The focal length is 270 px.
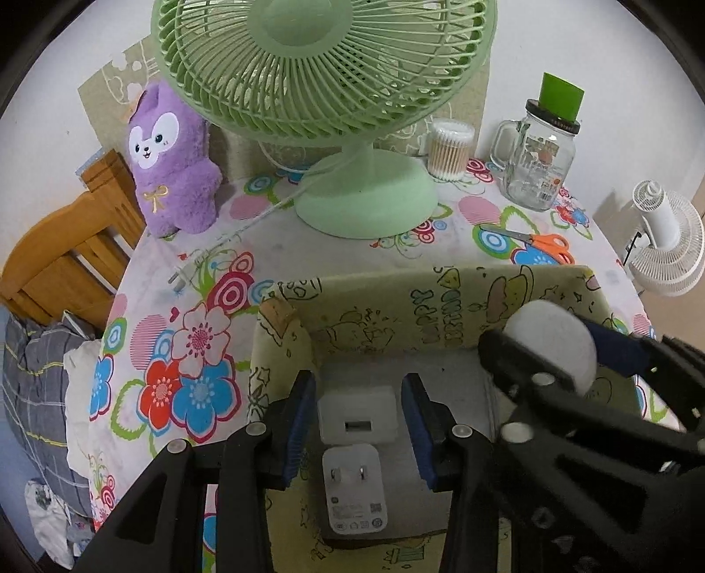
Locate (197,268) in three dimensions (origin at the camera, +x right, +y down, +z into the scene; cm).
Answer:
(-17.9, -4.5, 26.7)

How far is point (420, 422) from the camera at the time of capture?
3.24 inches

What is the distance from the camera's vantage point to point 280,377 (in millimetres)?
117

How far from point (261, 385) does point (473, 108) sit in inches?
17.20

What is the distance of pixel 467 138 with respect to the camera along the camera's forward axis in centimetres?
26.9

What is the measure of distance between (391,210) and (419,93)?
0.148 meters

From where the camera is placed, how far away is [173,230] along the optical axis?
0.300 metres

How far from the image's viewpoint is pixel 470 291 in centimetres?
13.2

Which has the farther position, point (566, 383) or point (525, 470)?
point (566, 383)

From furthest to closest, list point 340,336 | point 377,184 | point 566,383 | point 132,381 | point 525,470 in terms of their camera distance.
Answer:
point 377,184
point 132,381
point 340,336
point 566,383
point 525,470

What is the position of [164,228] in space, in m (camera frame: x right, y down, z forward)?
(-0.256, -0.107, 0.285)

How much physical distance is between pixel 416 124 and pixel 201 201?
31.3 centimetres

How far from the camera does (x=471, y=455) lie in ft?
0.201

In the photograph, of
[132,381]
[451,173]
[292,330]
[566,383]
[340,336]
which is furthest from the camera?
[451,173]

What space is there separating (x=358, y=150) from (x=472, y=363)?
0.228 metres

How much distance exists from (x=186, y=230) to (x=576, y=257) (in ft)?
1.637

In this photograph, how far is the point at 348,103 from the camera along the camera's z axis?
5.08 inches

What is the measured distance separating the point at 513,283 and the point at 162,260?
372 mm

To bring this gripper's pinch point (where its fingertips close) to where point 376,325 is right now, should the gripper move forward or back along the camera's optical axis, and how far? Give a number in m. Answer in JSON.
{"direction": "forward", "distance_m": 0.020}

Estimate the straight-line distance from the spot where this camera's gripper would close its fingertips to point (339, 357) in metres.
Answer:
0.054

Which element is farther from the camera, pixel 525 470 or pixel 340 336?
pixel 340 336

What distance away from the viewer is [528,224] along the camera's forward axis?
278 mm

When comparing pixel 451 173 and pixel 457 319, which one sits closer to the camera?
pixel 457 319

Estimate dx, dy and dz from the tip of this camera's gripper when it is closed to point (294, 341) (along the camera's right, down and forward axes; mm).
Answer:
(-31, -18, 6)

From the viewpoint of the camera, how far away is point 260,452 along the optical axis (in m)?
0.068

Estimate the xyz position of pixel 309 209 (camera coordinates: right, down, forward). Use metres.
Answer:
(-0.052, -0.111, 0.287)

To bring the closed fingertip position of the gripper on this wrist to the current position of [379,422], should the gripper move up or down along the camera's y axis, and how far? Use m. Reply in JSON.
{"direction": "down", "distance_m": 0.033}
